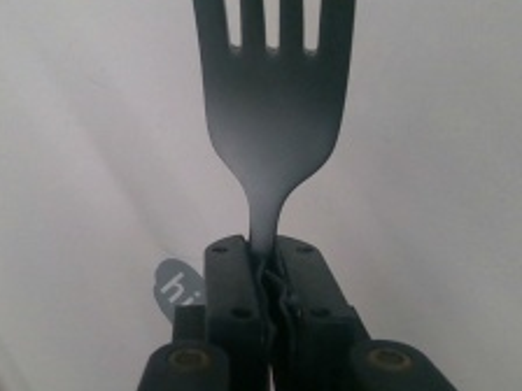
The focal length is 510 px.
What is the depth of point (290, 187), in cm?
10.2
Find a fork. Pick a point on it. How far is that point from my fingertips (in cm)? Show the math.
Where the fingertips would meet: at (253, 276), depth ≈ 11.2 cm
Fork: at (273, 89), depth ≈ 9.7 cm
Ahead = object depth − fingertip depth = 9.7 − 11.2 = -1.5 cm
Right of the fingertips ≈ 0.3 cm
Down from the fingertips ≈ -3.7 cm
Total distance = √(ahead² + right² + down²) = √((-1.5)² + 0.3² + (-3.7)²) = 4.0 cm
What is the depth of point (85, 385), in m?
0.185
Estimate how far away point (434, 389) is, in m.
0.063
